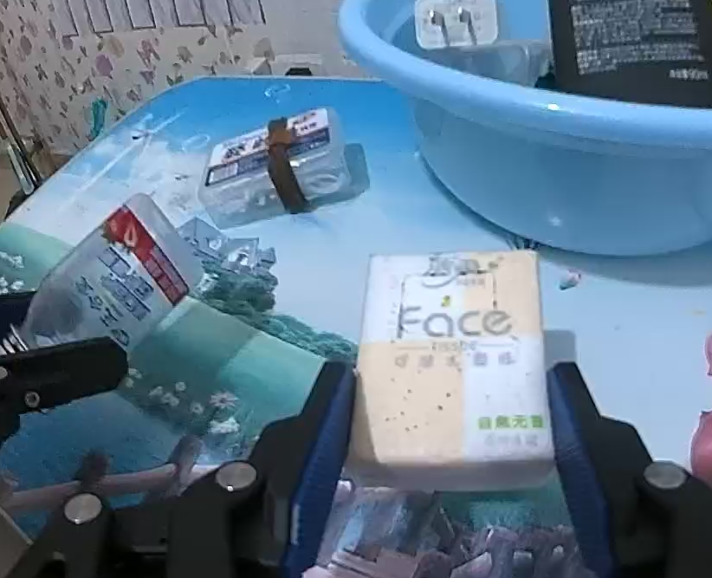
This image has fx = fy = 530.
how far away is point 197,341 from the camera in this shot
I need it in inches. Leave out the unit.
8.9
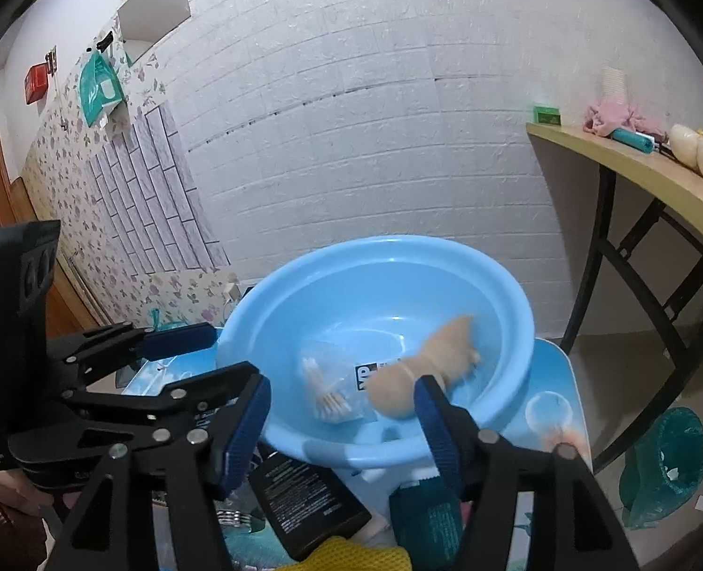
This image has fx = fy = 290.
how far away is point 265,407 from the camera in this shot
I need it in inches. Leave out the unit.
4.1
